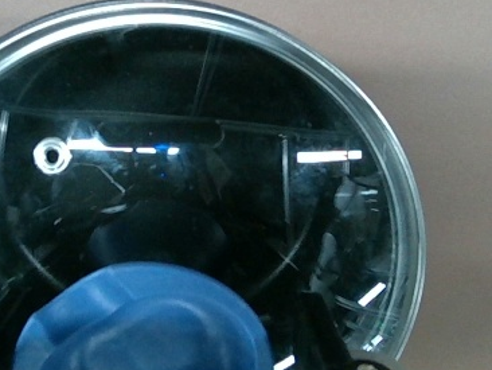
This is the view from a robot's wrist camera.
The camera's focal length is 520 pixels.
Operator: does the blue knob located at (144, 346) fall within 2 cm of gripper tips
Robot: no
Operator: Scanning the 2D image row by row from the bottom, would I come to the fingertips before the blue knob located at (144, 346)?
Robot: no
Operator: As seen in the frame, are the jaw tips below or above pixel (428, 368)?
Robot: above
